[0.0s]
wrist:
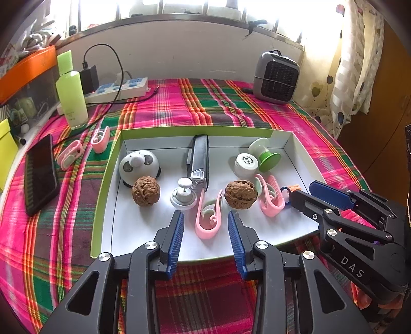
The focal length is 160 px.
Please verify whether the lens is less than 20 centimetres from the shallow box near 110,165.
Yes
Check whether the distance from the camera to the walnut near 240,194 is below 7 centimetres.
No
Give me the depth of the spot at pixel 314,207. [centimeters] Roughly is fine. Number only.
11
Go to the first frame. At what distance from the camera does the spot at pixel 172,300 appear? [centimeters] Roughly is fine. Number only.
10
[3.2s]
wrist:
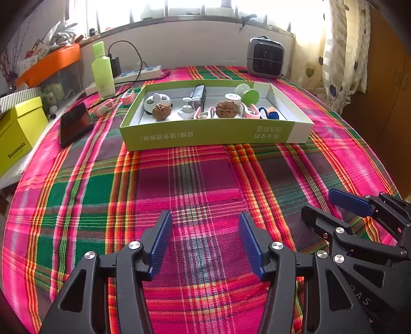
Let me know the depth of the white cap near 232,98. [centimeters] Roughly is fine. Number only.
23
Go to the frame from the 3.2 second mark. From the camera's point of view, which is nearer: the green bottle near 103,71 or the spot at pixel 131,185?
spot at pixel 131,185
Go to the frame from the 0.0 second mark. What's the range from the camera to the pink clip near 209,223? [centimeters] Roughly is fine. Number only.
14
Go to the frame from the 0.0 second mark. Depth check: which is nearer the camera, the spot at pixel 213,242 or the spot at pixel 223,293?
spot at pixel 223,293
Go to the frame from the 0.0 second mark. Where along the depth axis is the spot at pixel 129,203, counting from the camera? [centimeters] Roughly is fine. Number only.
15
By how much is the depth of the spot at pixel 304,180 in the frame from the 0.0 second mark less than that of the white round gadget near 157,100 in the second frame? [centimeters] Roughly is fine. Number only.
3
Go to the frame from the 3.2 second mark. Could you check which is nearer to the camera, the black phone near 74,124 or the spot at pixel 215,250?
spot at pixel 215,250
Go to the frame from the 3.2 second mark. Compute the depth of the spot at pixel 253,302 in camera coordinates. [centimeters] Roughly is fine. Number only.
8
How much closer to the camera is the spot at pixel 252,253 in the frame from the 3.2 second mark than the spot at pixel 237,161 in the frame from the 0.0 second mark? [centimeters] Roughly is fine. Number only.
10
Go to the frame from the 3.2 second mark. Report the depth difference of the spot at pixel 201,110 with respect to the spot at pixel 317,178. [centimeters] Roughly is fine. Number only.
6
